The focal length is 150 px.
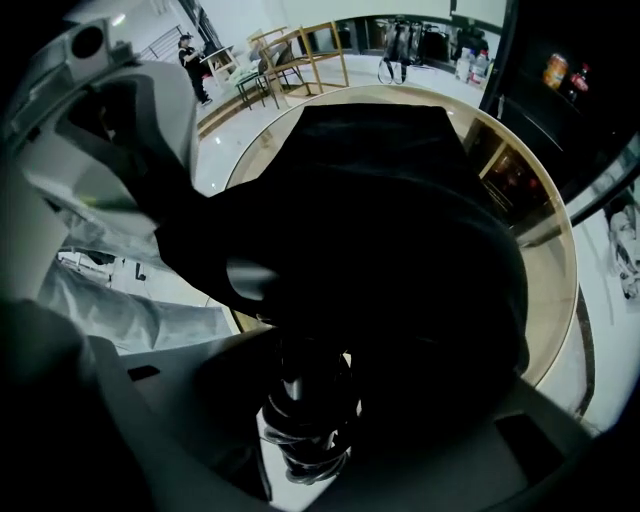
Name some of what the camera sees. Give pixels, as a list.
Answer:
- bag (400, 201)
- black hair dryer (301, 391)

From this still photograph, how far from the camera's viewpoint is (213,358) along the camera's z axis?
0.06 meters

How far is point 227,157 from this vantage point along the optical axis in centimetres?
105.4

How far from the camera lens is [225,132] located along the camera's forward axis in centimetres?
123.2

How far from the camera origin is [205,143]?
1242 mm

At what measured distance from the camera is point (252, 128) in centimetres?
114.5

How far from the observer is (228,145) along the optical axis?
1121 mm
